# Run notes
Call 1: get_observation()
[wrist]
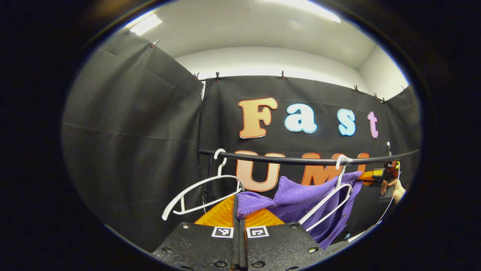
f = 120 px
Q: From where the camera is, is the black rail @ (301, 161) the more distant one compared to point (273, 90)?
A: No
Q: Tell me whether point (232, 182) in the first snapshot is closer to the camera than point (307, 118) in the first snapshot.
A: No
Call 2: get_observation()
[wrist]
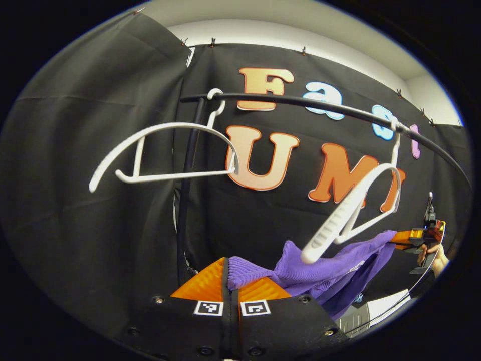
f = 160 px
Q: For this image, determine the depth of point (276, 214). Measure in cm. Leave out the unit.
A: 75.7
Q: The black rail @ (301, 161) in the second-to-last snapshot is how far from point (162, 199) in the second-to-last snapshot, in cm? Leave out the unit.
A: 68.3
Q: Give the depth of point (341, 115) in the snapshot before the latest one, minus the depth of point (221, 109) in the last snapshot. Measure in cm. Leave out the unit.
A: 30.5
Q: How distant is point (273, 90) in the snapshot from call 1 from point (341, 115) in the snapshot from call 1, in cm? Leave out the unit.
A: 55.0
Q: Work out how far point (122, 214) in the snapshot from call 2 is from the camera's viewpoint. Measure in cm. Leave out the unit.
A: 48.5
